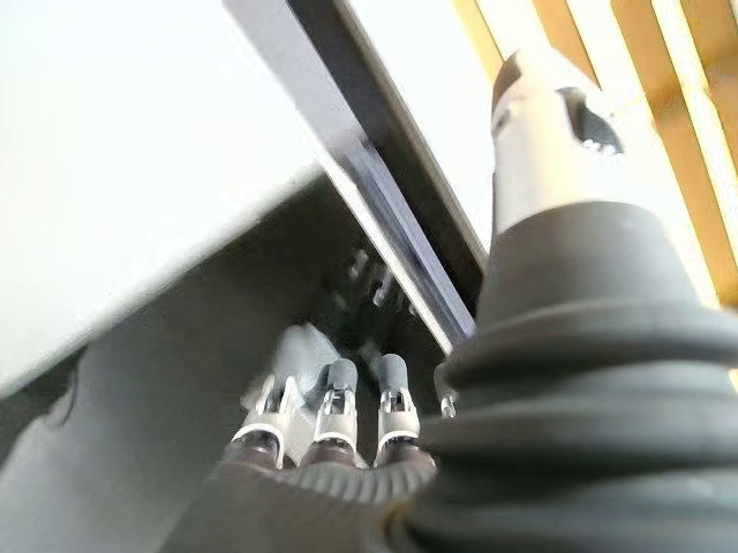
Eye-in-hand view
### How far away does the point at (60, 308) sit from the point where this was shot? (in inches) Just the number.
10.2

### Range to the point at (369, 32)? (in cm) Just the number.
22.1

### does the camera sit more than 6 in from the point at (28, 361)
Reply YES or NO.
YES

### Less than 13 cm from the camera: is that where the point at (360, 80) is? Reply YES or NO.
NO

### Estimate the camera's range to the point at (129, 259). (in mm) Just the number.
254

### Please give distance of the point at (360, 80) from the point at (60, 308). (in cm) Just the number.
26.9

